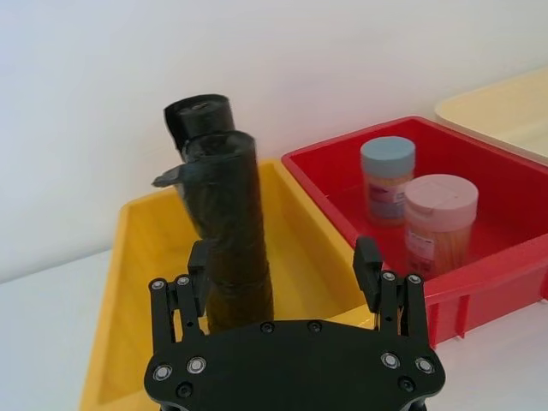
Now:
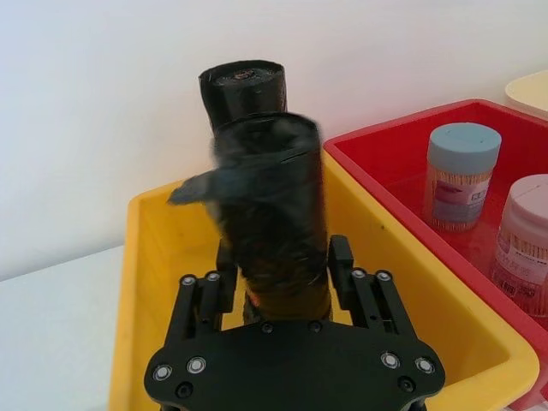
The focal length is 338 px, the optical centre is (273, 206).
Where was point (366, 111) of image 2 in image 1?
[320, 129]
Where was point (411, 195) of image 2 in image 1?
[359, 199]
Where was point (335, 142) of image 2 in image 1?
[290, 156]
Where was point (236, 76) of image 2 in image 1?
[194, 107]
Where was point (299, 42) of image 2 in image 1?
[257, 76]
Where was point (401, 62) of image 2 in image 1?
[346, 88]
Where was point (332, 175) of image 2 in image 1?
[283, 182]
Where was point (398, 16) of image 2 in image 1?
[340, 52]
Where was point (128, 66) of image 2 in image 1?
[119, 99]
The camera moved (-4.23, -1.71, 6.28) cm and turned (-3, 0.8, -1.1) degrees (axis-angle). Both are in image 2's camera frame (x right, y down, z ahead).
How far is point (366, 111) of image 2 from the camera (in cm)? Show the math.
In image 1: (320, 129)
Lens distortion: small
With the camera's turn undone = (320, 129) rotated by (3, -0.8, 1.1) degrees = (317, 111)
Shift in x = 317 - 366 = -49 px
Pixels from centre = 317 - 273 = 44 px
Depth = (focal length * move right - pixels from centre * move ahead) / shift = (338 * (-4.23) - 44 * 6.28) / (-49) = (-1429.74 - 276.32) / (-49) = -1706.06 / (-49) = 34.8 cm
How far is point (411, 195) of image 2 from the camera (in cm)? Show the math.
In image 1: (359, 199)
Lens distortion: small
With the camera's turn undone = (359, 199) rotated by (3, -0.8, 1.1) degrees = (354, 183)
Shift in x = 354 - 411 = -57 px
Pixels from centre = 354 - 273 = 81 px
Depth = (focal length * move right - pixels from centre * move ahead) / shift = (338 * (-4.23) - 81 * 6.28) / (-57) = (-1429.74 - 508.68) / (-57) = -1938.42 / (-57) = 34.0 cm
